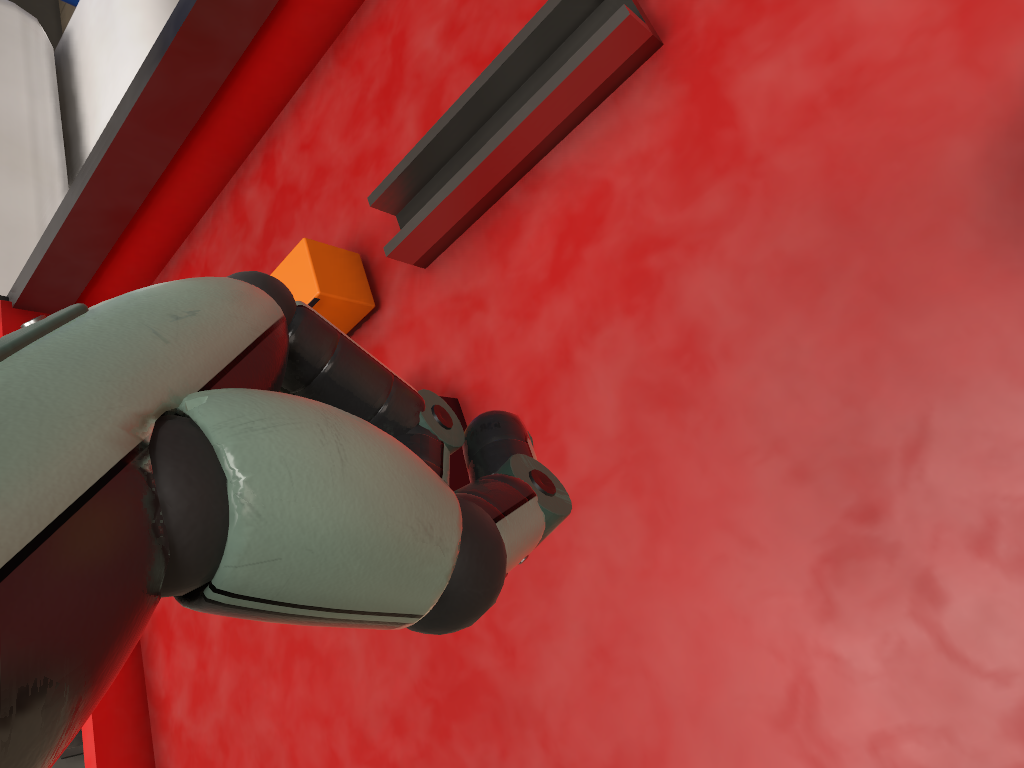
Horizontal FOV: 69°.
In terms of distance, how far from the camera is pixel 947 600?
0.294 m

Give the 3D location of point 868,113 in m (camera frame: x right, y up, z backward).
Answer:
(0.160, 0.121, -0.334)

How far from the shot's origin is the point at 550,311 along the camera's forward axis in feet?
1.450

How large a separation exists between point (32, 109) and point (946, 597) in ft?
4.696

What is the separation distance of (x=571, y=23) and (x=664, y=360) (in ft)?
0.678

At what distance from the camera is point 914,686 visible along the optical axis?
0.298 m

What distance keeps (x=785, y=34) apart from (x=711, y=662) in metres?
0.306

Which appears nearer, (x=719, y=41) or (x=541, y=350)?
(x=719, y=41)

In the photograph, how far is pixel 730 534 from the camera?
13.97 inches

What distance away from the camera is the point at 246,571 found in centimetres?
7.5

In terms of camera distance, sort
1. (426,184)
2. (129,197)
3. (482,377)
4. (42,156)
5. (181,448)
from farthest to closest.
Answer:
(42,156) → (129,197) → (426,184) → (482,377) → (181,448)

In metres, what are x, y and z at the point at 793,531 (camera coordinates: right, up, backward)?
(0.127, -0.066, -0.336)

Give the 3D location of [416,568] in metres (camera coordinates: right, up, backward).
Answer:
(-0.011, -0.022, -0.089)

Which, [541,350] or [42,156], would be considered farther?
[42,156]

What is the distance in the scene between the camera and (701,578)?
0.362 meters

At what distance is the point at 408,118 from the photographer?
55.1cm

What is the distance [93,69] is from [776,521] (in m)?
1.395

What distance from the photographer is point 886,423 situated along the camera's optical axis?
0.315 metres

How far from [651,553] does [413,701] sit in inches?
8.08

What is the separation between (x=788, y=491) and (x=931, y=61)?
196 mm

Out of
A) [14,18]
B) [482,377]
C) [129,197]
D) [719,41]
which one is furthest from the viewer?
[14,18]

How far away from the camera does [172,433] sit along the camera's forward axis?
7.5 centimetres

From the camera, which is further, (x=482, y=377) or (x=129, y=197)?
(x=129, y=197)
